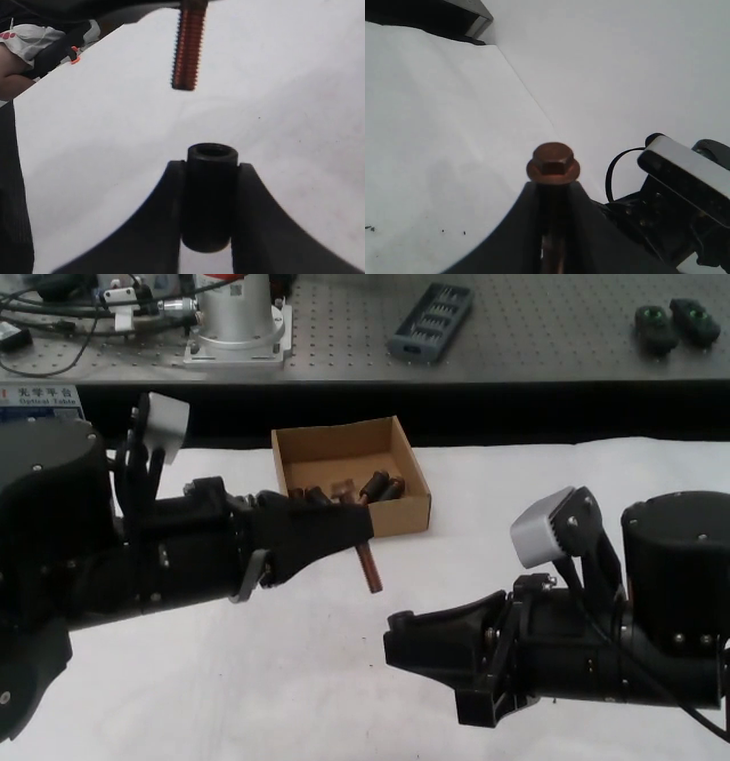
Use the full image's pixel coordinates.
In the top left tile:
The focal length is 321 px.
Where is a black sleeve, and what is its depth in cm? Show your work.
Location: (208, 208)
Endpoints: (206, 252), (212, 142)
Span in pixels = sqrt((212 - 206)^2 + (252 - 142)^2) = 110 px
Physical span ≈ 3.7 cm
Distance from the camera = focal length * physical span / span in pixels = 321 * 3.7 / 110 = 10.8 cm
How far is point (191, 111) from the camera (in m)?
0.384
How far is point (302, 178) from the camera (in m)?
0.272
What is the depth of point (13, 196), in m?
0.409
